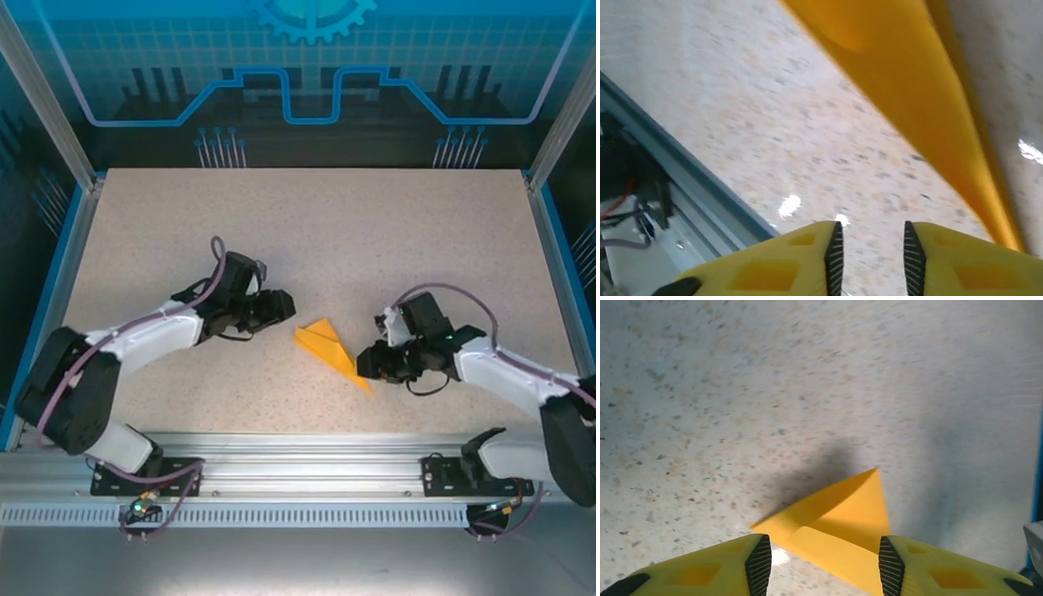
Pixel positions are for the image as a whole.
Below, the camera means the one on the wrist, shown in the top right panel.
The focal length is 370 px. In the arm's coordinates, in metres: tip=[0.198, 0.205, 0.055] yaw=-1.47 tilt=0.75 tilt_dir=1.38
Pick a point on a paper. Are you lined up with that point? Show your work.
Paper: at (868, 31)
Spot straight below the gripper: (965, 174)
Offset right in the image ~ -0.045 m
Offset up in the image ~ 0.046 m
Image right, in the arm's axes = (cos(yaw), sin(yaw)) = (cos(-1.47), sin(-1.47)) = (0.101, -0.995)
Image up, in the arm's axes = (-sin(yaw), cos(yaw)) = (0.995, 0.101)
Move = offset right * image right + offset up * image up = -0.045 * (0.101, -0.995) + 0.046 * (0.995, 0.101) = (0.041, 0.049) m
Target = tip + move = (0.198, 0.205) + (0.041, 0.049) = (0.239, 0.254) m
Length of the move = sqrt(0.041**2 + 0.049**2) = 0.064 m
Lined up (within 0.02 m)? 0.064 >= 0.02, so no
